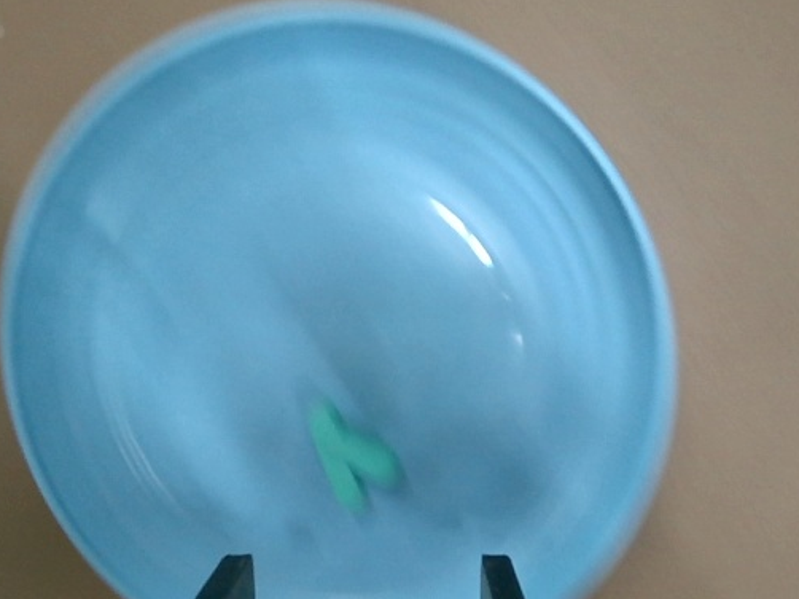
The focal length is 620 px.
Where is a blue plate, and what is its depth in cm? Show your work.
Location: (209, 282)
Opposite edges: (50, 505), (621, 182)
Apparent size = sqrt((621 - 50)^2 + (505 - 182)^2) = 656 px
Physical size: about 19.5 cm
Depth = focal length * physical size / apparent size = 620 * 19.5 / 656 = 18.4 cm
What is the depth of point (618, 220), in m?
0.166
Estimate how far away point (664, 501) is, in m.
0.196
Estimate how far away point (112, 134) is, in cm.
17.8
